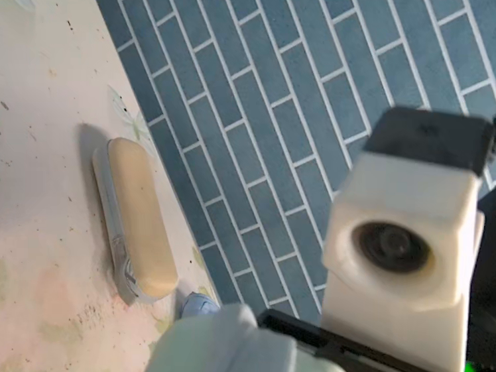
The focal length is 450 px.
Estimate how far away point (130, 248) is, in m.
0.448
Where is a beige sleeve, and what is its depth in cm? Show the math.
Position in the image: (138, 215)
Edges: (113, 139), (152, 301)
Span in pixels = √((152 − 113)² + (301 − 139)²) = 167 px
Physical span ≈ 16.8 cm
Depth = focal length × physical span / span in pixels = 450 × 16.8 / 167 = 45.3 cm
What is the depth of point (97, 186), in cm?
49.8
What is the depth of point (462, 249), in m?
0.098
